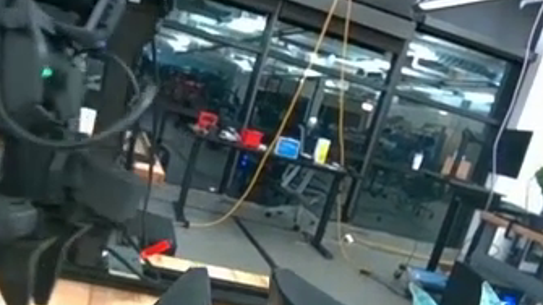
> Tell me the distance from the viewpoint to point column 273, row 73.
About 477.5 cm
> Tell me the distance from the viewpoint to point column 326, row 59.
About 485.1 cm
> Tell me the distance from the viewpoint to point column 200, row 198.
About 460.6 cm
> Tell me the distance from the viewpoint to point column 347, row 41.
About 487.0 cm
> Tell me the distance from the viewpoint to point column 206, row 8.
About 463.0 cm
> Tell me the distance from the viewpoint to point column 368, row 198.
About 502.5 cm
